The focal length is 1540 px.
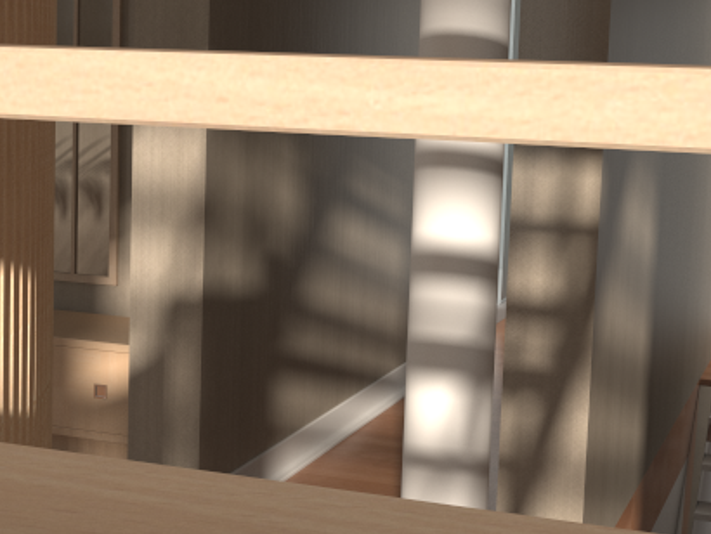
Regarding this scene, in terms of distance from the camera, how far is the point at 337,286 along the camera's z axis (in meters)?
5.97

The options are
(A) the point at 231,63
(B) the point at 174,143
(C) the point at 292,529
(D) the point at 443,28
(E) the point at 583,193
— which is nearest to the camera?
(C) the point at 292,529

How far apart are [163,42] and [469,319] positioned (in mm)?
1683

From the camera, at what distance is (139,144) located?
4.75 m

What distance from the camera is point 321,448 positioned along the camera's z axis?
585cm

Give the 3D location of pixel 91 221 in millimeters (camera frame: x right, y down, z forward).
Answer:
(-1044, -182, 6016)

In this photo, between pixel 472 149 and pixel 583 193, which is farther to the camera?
pixel 583 193

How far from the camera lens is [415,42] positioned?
6725mm

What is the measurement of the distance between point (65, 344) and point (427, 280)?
237 centimetres

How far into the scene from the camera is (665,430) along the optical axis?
6237mm

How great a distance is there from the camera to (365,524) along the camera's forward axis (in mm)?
569

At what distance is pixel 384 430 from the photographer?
20.4ft

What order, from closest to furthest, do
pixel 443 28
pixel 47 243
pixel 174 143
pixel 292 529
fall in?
pixel 292 529, pixel 47 243, pixel 443 28, pixel 174 143

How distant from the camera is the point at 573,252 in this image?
4.36 m

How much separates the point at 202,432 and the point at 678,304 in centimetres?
240

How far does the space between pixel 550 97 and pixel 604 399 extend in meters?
4.17

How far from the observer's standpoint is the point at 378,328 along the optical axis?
6.54 metres

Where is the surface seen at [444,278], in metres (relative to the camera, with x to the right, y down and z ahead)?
(0.20, 0.02, 3.44)

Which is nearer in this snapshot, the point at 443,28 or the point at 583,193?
the point at 443,28

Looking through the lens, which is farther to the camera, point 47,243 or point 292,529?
point 47,243

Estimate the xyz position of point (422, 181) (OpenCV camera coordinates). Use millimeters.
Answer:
(148, -193, 3454)

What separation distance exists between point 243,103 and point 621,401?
4.53 m

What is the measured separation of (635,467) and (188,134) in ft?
6.60
